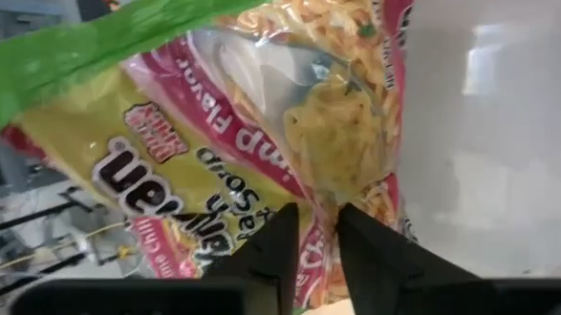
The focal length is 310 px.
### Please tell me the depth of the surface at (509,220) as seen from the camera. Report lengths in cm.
15.0 cm or so.

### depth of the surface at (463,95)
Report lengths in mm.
The surface at (463,95) sits about 148 mm away.

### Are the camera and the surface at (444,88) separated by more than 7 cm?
Yes

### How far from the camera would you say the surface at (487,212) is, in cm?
The depth is 15.5 cm.

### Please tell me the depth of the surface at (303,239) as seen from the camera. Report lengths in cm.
Its depth is about 10.4 cm.

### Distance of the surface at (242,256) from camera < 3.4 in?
Yes

